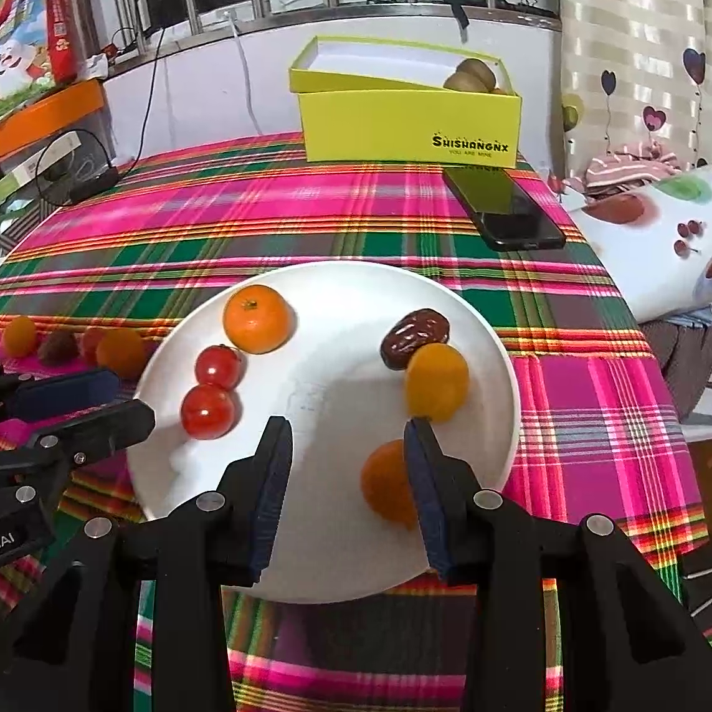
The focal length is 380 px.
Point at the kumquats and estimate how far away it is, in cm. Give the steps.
Location: (437, 380)
Edges: (437, 342), (437, 422)
Apparent span = 422 - 342 = 80 px
True span ≈ 3.8 cm
Distance = focal length × true span / apparent span = 380 × 3.8 / 80 = 18.1 cm
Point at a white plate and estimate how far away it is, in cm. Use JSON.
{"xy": [497, 374], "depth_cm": 17.5}
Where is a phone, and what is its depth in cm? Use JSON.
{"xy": [503, 208], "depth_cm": 31.8}
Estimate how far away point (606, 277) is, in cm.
25.3
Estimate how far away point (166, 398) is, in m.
0.194
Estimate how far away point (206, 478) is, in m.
0.171
